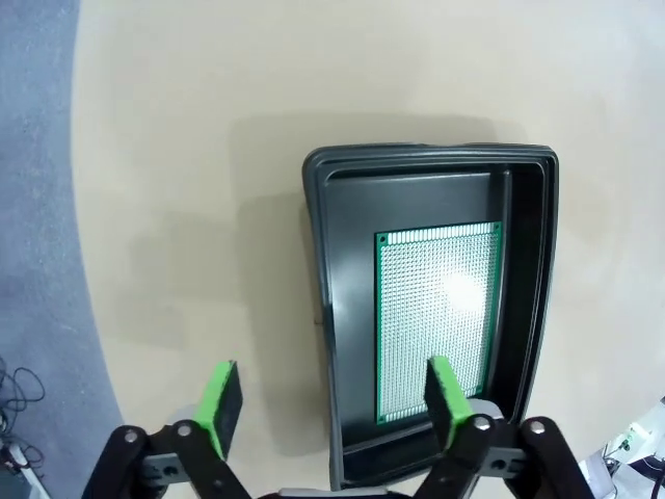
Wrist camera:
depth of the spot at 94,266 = 14.9 cm.
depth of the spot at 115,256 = 15.1 cm.
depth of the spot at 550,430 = 10.0 cm.
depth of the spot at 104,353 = 16.1 cm.
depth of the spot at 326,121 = 16.3 cm.
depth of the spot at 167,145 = 14.6 cm.
